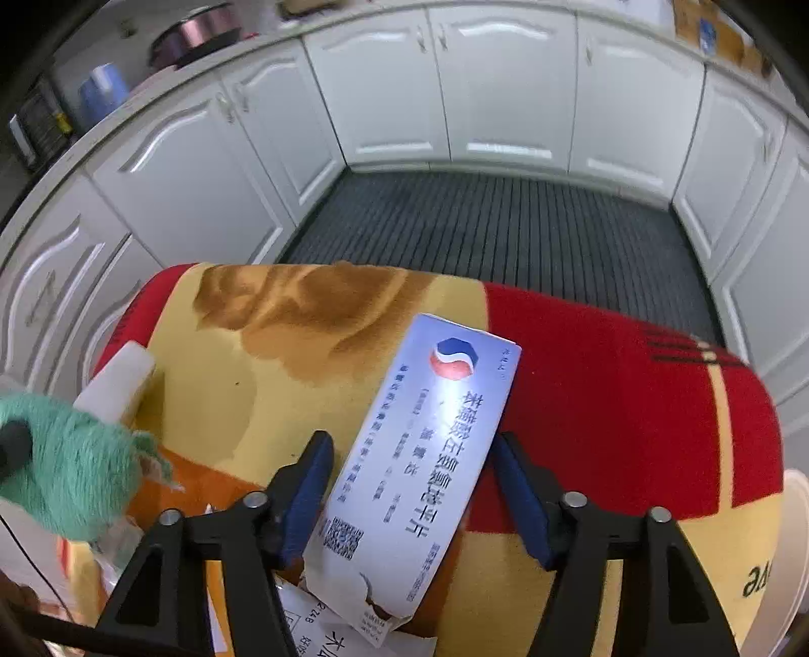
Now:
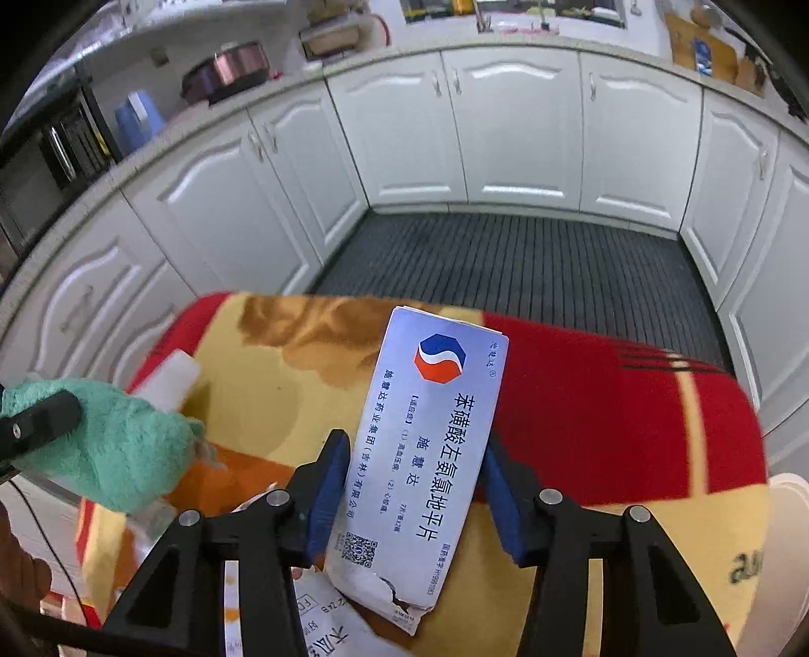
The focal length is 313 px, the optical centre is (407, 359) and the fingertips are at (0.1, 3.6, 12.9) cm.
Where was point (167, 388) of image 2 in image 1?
[117, 387]
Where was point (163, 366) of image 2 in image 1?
[112, 362]
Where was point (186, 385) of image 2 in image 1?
[139, 381]
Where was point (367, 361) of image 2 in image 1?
[341, 347]
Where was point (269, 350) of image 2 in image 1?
[226, 334]
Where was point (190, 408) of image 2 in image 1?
[147, 404]
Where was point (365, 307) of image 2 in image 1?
[336, 276]
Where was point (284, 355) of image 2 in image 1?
[243, 339]
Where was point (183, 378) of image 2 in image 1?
[135, 373]
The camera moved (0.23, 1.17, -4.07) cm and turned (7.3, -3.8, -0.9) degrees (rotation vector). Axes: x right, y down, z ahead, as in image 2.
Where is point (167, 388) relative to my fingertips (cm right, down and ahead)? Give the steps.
Same point in image 1: (117, 387)
Lens distortion: large, but it mostly cancels out here
Without the rotation = (117, 387) rotated by (-7.3, 3.8, 0.9) degrees = (148, 421)
Parallax in y = 421 − 388 = 33 px
Pixels from centre = 421 − 359 = 62 px
Depth = (focal length × move down − pixels from centre × move ahead) / parallax = (313 × 1.17 − 62 × (-4.07)) / 33 = (366.21 − (-252.34)) / 33 = 618.55 / 33 = 18.7 cm
Right of the camera ≈ -18.4 cm
Down from the camera ≈ 2.2 cm
Offset = (right, down, depth) − fingertips = (-18.4, 2.2, 18.7) − (0.1, 3.6, 12.9) = (-18.5, -1.4, 5.8) cm
Between the fingers? no
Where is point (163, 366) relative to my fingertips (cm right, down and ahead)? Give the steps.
Same point in image 1: (112, 362)
Lens distortion: too large to triangulate
Estimated depth ≈ 19.1 cm
Right of the camera ≈ -19.2 cm
Down from the camera ≈ 0.6 cm
Offset = (right, down, depth) − fingertips = (-19.2, 0.6, 19.1) − (0.1, 3.6, 12.9) = (-19.3, -3.0, 6.2) cm
Between the fingers? no
